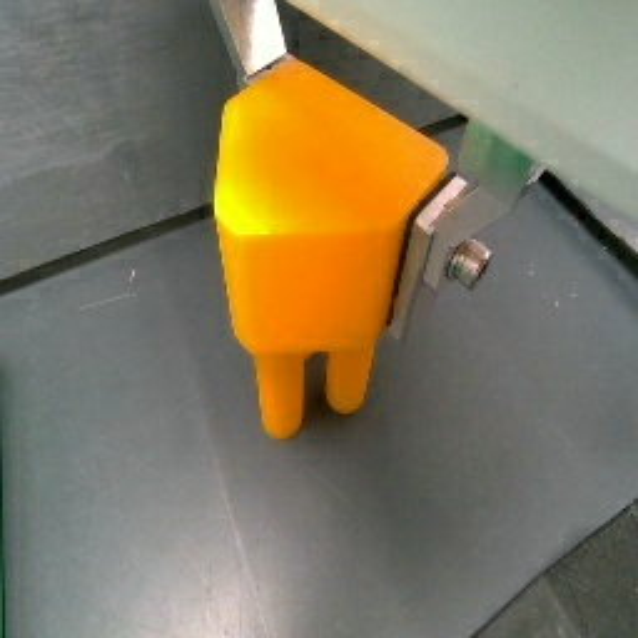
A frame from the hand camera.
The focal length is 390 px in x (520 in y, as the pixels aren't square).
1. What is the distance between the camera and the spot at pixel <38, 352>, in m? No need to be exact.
about 0.20 metres
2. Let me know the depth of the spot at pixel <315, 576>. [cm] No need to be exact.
about 15 centimetres
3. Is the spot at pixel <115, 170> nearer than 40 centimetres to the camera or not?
yes
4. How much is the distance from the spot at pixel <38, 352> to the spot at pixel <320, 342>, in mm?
about 157 millimetres
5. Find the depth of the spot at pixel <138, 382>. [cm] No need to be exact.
about 19 centimetres
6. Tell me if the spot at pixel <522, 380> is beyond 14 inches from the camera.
no
